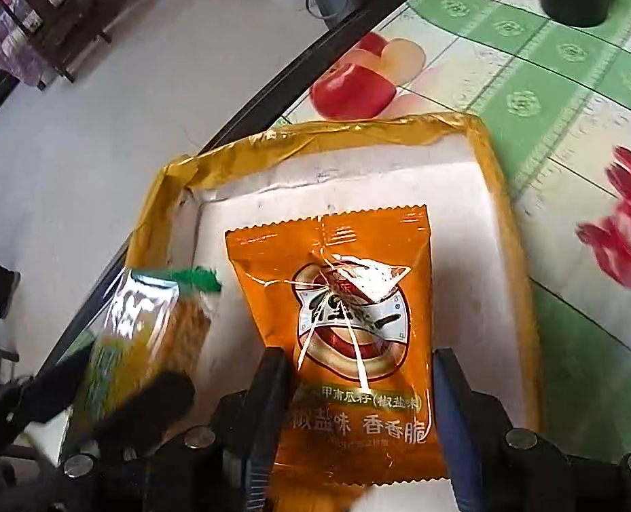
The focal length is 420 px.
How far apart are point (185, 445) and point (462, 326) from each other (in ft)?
0.48

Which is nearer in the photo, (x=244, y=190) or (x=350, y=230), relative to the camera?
(x=350, y=230)

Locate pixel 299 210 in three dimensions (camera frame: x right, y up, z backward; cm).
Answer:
(-0.9, 2.6, -24.2)

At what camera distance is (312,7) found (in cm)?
137.8

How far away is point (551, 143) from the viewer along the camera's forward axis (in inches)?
8.13

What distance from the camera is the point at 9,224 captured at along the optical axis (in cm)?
196.1

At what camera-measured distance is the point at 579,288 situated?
0.565 ft

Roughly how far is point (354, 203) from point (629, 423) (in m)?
0.18

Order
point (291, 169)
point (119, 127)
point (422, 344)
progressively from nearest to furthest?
point (422, 344)
point (291, 169)
point (119, 127)

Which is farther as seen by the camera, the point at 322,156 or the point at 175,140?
the point at 175,140

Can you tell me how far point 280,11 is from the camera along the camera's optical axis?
1733 millimetres

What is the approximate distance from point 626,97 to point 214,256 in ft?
0.93

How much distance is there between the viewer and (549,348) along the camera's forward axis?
0.17 m

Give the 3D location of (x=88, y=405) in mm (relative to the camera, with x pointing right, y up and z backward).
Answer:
(-93, -60, -144)

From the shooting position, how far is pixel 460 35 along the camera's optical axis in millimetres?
265

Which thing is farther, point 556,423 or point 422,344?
point 556,423

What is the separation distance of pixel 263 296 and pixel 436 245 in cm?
11.1

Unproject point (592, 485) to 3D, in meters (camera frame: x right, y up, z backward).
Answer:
(0.053, -0.046, -0.059)

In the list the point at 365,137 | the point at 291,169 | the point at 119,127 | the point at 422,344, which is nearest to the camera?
the point at 422,344

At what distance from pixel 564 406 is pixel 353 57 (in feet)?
0.85

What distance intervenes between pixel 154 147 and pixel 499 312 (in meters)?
1.72

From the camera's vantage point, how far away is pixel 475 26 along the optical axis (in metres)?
0.26

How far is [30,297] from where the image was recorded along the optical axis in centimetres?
159.9
